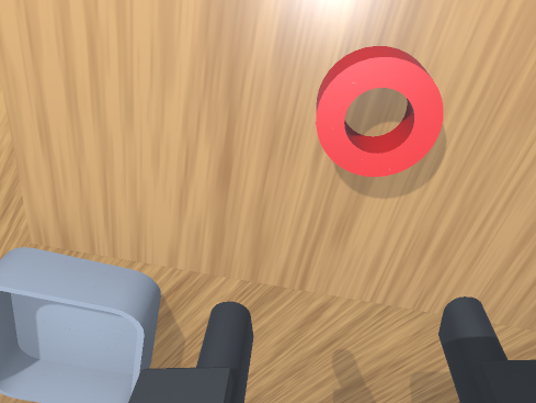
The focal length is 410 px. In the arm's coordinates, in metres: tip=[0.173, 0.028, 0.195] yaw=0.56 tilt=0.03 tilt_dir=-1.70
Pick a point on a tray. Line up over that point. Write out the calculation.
Tray: at (64, 335)
Going straight down, the gripper lands at: (336, 172)
Error right in the image ≈ -0.194 m
Error up in the image ≈ -0.134 m
Image right, in the arm's axes = (cos(yaw), sin(yaw)) = (cos(0.56), sin(0.56)) = (0.847, 0.531)
Image up, in the arm's axes = (-sin(yaw), cos(yaw)) = (-0.531, 0.847)
Move = error right × image right + error up × image up = -0.194 × (0.847, 0.531) + (-0.134) × (-0.531, 0.847) = (-0.093, -0.217) m
Target = tip + move = (0.173, 0.028) + (-0.093, -0.217) = (0.080, -0.189) m
Length of the move = √((-0.093)² + (-0.217)²) = 0.236 m
Lined up before the move (within 0.02 m)? 0.236 ≥ 0.02, so no
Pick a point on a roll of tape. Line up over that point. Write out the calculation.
Roll of tape: at (394, 143)
Going straight down, the gripper lands at: (336, 172)
Error right in the image ≈ 0.027 m
Error up in the image ≈ 0.024 m
Image right, in the arm's axes = (cos(yaw), sin(yaw)) = (cos(0.56), sin(0.56)) = (0.847, 0.531)
Image up, in the arm's axes = (-sin(yaw), cos(yaw)) = (-0.531, 0.847)
Move = error right × image right + error up × image up = 0.027 × (0.847, 0.531) + 0.024 × (-0.531, 0.847) = (0.010, 0.035) m
Target = tip + move = (0.173, 0.028) + (0.010, 0.035) = (0.183, 0.063) m
Length of the move = √(0.010² + 0.035²) = 0.036 m
Lined up before the move (within 0.02 m)? 0.036 ≥ 0.02, so no
